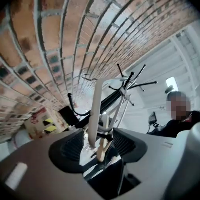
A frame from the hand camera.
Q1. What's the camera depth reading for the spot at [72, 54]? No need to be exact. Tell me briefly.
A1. From where the picture was taken, the spot at [72, 54] is about 0.19 meters away.

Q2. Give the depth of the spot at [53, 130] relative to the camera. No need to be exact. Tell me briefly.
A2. Along the camera's viewing axis, the spot at [53, 130] is 0.41 meters out.

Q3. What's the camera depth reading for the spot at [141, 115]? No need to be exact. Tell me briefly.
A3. The camera sees the spot at [141, 115] at a depth of 2.05 meters.

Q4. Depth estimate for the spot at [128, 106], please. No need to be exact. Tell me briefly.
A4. In camera coordinates, the spot at [128, 106] has a depth of 2.33 meters.

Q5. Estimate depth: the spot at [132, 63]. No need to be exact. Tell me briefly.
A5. The depth of the spot at [132, 63] is 1.07 meters.

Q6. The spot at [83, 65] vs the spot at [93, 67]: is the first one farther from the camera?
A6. No.

